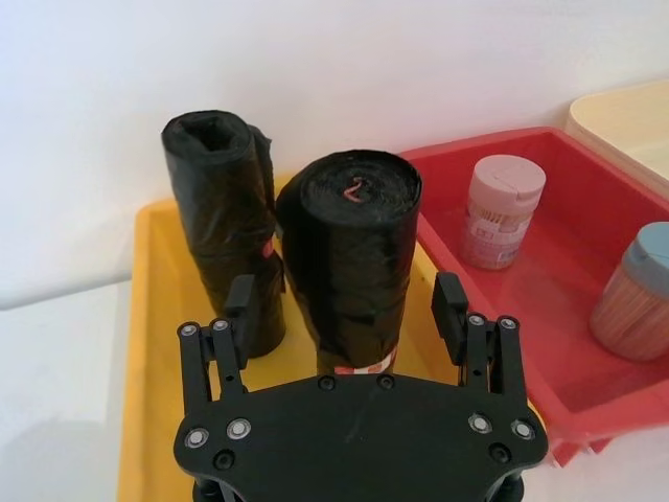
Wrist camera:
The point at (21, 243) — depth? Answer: Around 29cm.
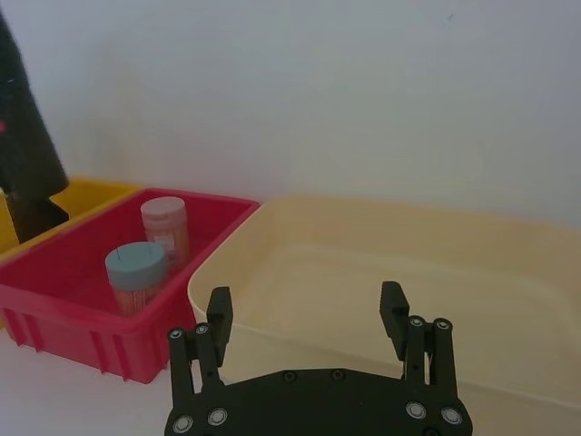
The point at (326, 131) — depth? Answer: Around 43cm.
